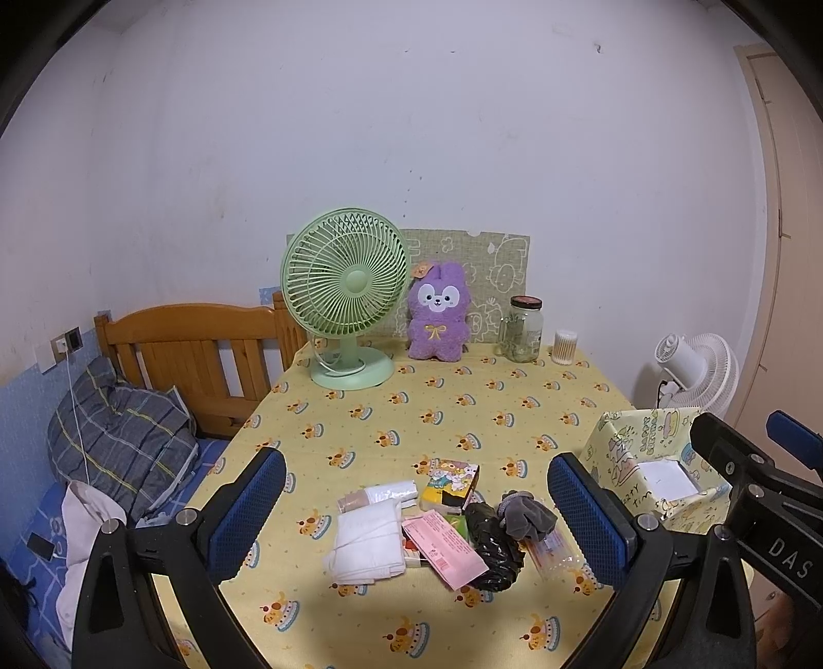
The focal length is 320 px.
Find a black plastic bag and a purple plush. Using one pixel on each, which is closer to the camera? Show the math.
Black plastic bag: at (501, 553), depth ≈ 24.3 cm
Purple plush: at (438, 298), depth ≈ 67.6 cm
Depths: 24.3 < 67.6
Closer: black plastic bag
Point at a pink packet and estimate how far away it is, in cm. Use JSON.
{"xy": [447, 551], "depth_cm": 25.0}
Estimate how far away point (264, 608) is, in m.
0.200
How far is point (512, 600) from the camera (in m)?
0.220
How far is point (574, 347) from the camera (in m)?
0.672
